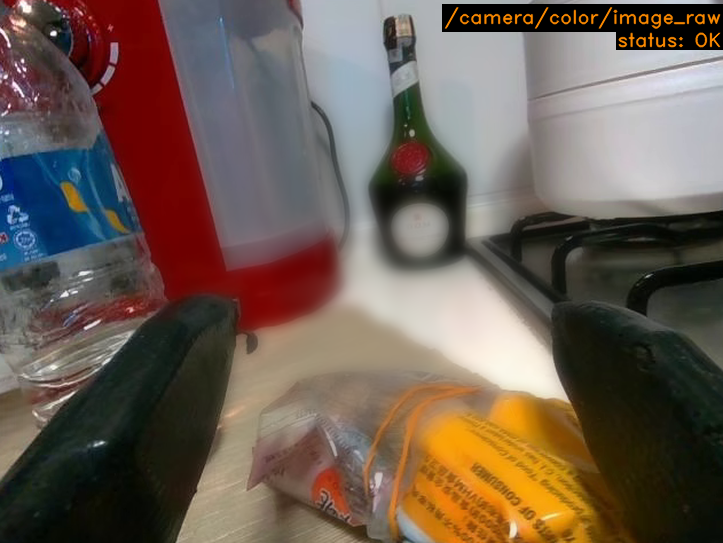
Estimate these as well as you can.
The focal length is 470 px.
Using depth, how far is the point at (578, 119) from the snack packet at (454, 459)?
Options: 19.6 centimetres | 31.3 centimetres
31.3 centimetres
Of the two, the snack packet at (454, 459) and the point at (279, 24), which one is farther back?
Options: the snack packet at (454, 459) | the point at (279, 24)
the point at (279, 24)
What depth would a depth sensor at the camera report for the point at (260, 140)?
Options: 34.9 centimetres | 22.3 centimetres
34.9 centimetres
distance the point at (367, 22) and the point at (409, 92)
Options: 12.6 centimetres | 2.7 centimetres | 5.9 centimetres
12.6 centimetres
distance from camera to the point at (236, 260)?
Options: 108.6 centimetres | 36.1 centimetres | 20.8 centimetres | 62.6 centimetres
36.1 centimetres
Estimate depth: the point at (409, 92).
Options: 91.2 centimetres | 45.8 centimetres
45.8 centimetres
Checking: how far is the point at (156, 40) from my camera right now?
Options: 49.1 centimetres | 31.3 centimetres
31.3 centimetres
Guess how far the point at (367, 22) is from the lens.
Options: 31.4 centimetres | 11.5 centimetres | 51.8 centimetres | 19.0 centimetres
51.8 centimetres
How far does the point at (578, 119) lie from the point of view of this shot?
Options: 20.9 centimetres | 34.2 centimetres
34.2 centimetres
